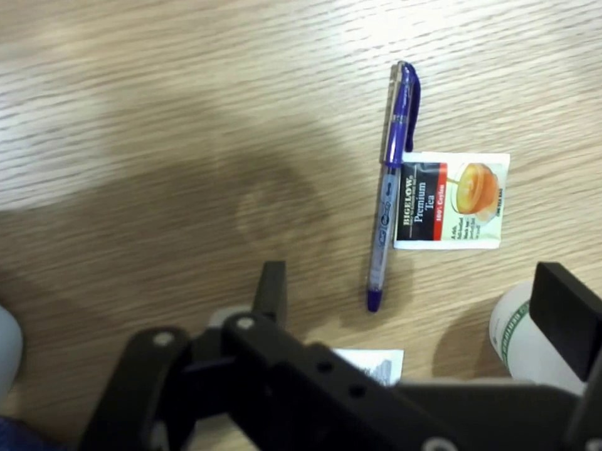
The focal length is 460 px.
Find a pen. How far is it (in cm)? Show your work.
Location: (406, 85)
Edge pixels: (380, 303), (408, 63)
Size in pixels = √((408 − 380)² + (303 − 63)²) = 242 px
True size ≈ 13.8 cm
Depth = focal length × true size / size in pixels = 460 × 13.8 / 242 = 26.2 cm
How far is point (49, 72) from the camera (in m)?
0.229
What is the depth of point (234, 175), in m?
0.251
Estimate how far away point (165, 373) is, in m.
0.095
